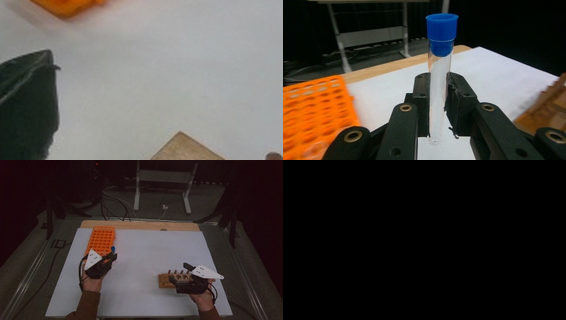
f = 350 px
As the crow flies, the surface at (256,117) to the surface at (98,102) is 0.14 metres.
As the crow flies, the surface at (76,86) to the surface at (167,39) is 0.11 metres.
As the crow flies, the surface at (228,131) to the surface at (175,0) is 0.21 metres.
In camera coordinates, the surface at (228,131) has a depth of 0.28 metres.
In camera coordinates, the surface at (98,102) has a depth of 0.32 metres.
In the depth comparison of the surface at (167,39) and the surface at (98,131), the closer one is the surface at (98,131).
